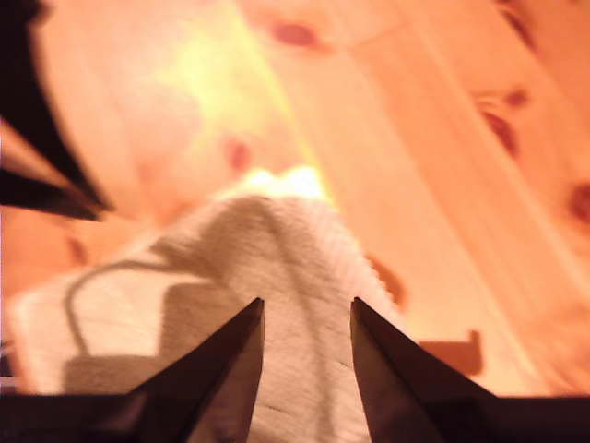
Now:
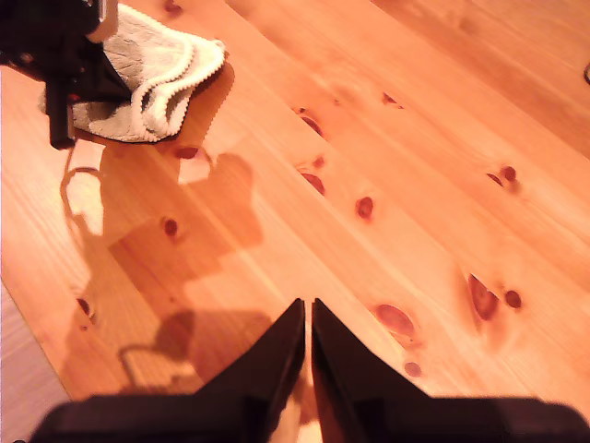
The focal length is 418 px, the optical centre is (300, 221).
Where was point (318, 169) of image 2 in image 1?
[514, 110]
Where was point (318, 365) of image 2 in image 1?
on the gripper
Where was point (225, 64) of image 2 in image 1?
out of view
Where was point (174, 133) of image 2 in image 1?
out of view
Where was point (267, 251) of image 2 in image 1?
[393, 238]
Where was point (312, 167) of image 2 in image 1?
[503, 105]
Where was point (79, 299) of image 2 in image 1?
[79, 238]
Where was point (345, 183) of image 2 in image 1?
[559, 147]
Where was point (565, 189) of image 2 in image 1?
out of view
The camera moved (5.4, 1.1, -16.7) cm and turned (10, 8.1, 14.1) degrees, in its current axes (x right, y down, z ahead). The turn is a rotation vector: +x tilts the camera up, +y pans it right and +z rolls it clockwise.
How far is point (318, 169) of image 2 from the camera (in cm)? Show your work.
In image 1: (514, 110)
Lens distortion: small
With the camera's turn undone = (514, 110) rotated by (-10, -8.1, -14.1) degrees = (417, 152)
Parallax in x = 417 − 318 = 99 px
Pixels from centre = 417 − 300 = 117 px
Depth = (focal length × move right − pixels from centre × move ahead) / parallax = (418 × 5.4 − 117 × (-16.7)) / 99 = (2257.2 − (-1953.9)) / 99 = 4211.1 / 99 = 42.5 cm
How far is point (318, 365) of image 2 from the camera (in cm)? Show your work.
In image 1: it moves with the camera, so can't triangulate
Estimated depth ≈ 11.1 cm
